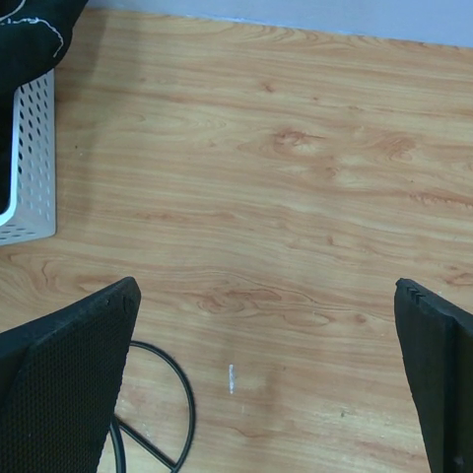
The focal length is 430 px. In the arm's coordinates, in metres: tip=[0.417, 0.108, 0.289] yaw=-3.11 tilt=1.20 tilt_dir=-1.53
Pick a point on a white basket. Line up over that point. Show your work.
White basket: pixel (25, 224)
Going straight down, the gripper lands at: (285, 348)
Offset right in the image ≈ -0.245 m
Offset up in the image ≈ 0.108 m
Image right, in the arm's axes = (cos(yaw), sin(yaw)) = (cos(-3.11), sin(-3.11)) = (-1.000, -0.032)
Image up, in the arm's axes = (-sin(yaw), cos(yaw)) = (0.032, -1.000)
Move = offset right * image right + offset up * image up = -0.245 * (-1.000, -0.032) + 0.108 * (0.032, -1.000) = (0.248, -0.100) m
Target = tip + move = (0.417, 0.108) + (0.248, -0.100) = (0.665, 0.008) m
Distance to move = sqrt(0.248^2 + (-0.100)^2) = 0.267 m
Lined up before moving (within 0.02 m)? 0.267 >= 0.02, so no
